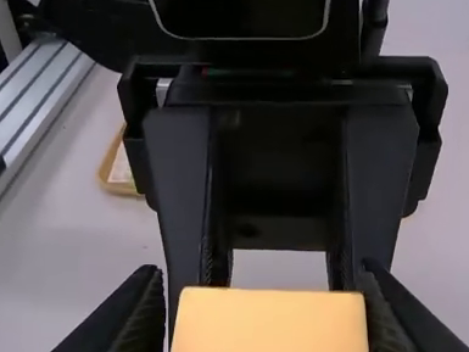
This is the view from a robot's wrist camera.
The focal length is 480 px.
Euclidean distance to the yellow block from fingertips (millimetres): 18
